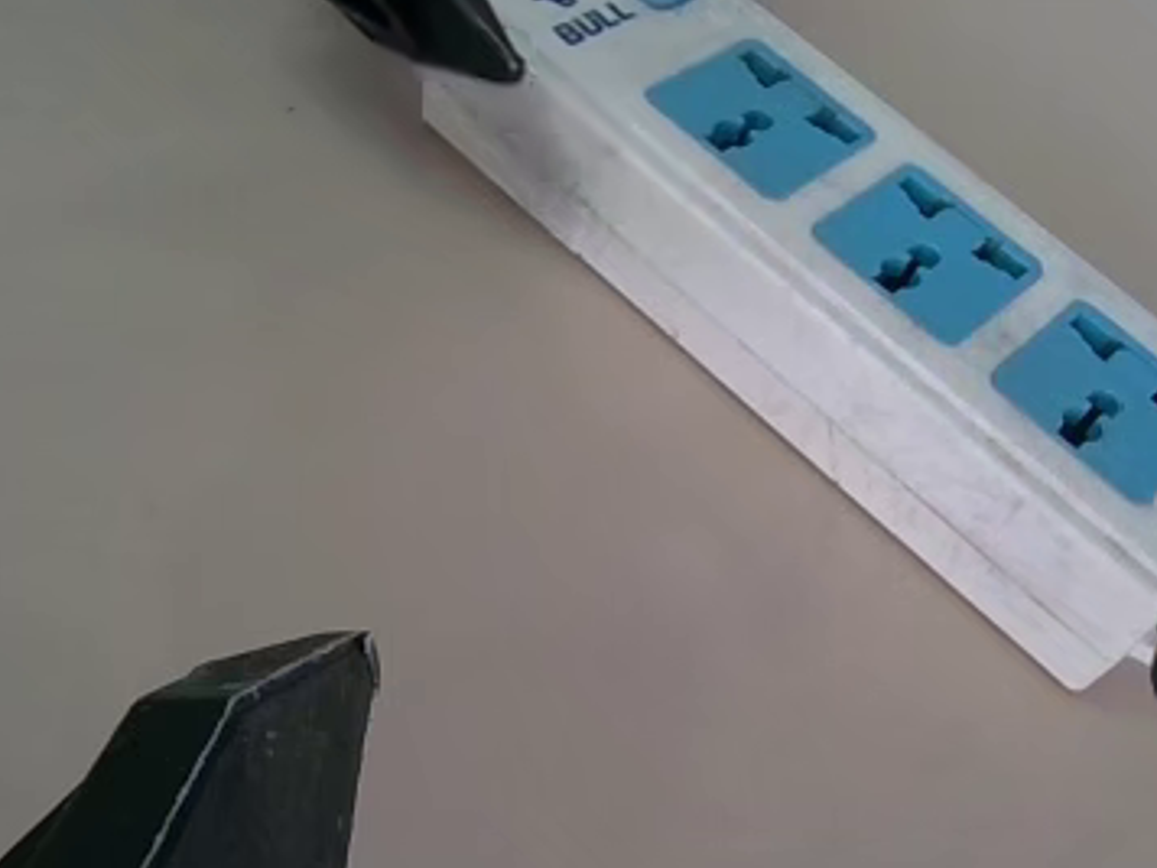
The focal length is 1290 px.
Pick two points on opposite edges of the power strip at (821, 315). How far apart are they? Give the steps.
Actual span ≈ 6.1 cm
Edges: (747, 403), (954, 161)
Span in the image = √((954 − 747)² + (403 − 161)²) = 318 px
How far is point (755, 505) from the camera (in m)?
0.234
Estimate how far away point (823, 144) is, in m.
0.237
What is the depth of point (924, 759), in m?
0.216
